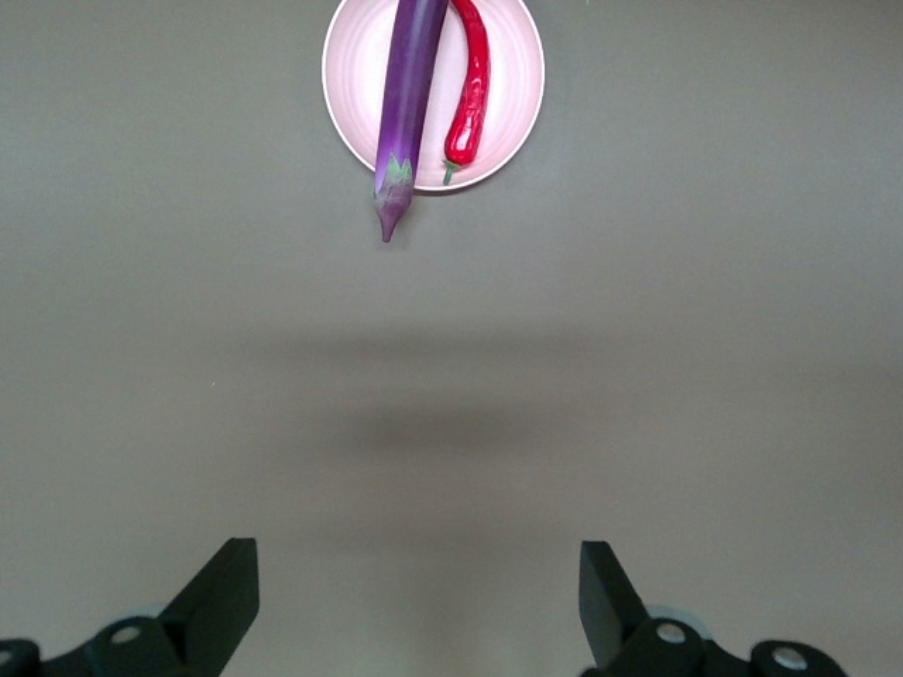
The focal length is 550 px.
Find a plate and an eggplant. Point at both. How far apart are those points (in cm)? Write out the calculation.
Plate: pixel (356, 50), depth ~ 49.1 cm
Eggplant: pixel (397, 161), depth ~ 46.2 cm
Gap in the image plane ~ 11.8 cm
Depth gap = 49.1 - 46.2 = 2.9 cm
Total distance = sqrt(gap in the image plane**2 + depth gap**2) = sqrt(11.8**2 + 2.9**2) = 12.2 cm
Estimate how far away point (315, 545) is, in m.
0.595
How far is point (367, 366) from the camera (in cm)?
55.6
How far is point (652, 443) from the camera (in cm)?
57.8
